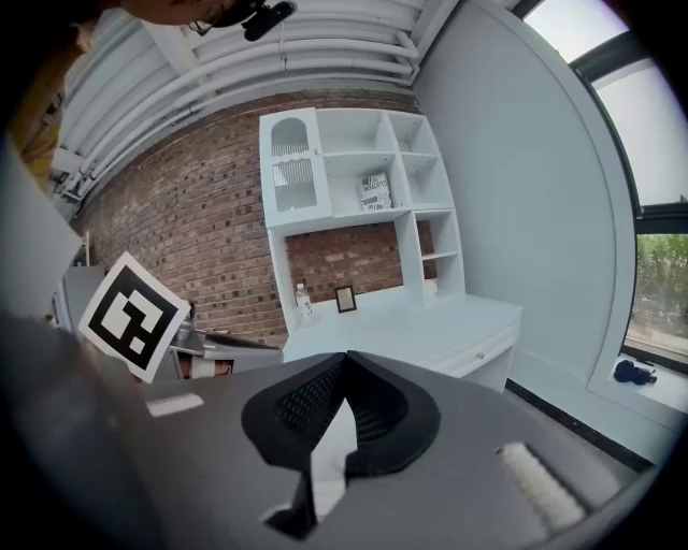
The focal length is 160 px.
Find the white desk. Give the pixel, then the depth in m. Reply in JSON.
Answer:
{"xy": [430, 323], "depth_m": 0.605}

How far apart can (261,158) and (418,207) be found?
81.5cm

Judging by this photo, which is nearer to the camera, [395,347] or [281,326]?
[395,347]

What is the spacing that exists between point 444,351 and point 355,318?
479 millimetres

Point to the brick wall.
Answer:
(195, 237)

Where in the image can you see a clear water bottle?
[302,304]

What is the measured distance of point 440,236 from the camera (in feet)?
3.063

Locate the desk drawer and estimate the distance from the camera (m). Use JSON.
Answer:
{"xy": [484, 353], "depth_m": 0.430}

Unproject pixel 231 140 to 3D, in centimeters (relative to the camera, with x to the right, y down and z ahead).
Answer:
(-86.0, -99.0, 86.0)

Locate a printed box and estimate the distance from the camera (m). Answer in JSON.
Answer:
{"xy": [373, 192], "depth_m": 0.881}

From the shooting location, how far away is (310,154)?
2.150ft

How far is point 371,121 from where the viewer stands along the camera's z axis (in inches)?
30.41

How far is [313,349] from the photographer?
0.572 m

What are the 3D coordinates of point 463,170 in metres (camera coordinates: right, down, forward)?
(0.795, -0.686, 0.843)

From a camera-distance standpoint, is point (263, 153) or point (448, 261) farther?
point (448, 261)

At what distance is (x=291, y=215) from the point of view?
0.668 m

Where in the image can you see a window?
(661, 291)

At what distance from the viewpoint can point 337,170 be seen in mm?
828

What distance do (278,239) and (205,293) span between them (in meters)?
0.710

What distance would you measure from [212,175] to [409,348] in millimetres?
1549

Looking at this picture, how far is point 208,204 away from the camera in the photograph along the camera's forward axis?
34.59 inches

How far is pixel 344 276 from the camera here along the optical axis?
41.04 inches

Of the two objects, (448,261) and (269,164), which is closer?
(269,164)
